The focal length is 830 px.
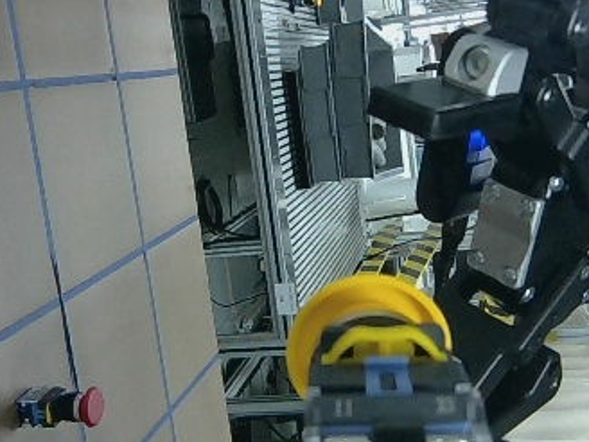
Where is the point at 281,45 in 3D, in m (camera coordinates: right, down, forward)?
(-0.033, -0.433, 2.044)

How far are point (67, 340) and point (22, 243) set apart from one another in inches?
5.32

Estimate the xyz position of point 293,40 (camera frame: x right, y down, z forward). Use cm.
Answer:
(-0.2, -47.5, 217.6)

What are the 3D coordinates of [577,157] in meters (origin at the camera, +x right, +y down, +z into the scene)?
(0.080, -0.018, 0.233)

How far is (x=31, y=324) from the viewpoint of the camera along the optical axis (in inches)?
34.73

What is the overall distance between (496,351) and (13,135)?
720mm

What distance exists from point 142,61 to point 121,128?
141 mm

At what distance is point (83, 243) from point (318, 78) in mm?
1232

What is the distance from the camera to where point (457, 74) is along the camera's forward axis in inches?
8.28

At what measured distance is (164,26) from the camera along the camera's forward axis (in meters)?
1.304

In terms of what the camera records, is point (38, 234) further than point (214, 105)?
No

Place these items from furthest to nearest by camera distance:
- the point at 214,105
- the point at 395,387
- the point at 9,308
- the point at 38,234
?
the point at 214,105, the point at 38,234, the point at 9,308, the point at 395,387

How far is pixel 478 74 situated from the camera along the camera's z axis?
21.0 centimetres

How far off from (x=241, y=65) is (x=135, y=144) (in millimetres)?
793

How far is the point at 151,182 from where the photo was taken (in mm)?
1212

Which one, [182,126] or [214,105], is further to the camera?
[214,105]

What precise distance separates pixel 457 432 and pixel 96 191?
37.27 inches

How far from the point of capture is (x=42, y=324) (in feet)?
2.957

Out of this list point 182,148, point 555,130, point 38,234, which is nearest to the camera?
point 555,130

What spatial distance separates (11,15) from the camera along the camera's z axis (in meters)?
0.883

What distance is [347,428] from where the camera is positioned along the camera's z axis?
0.141 metres

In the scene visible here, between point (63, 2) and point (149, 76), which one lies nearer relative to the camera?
point (63, 2)

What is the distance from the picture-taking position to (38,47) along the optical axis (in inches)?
36.65
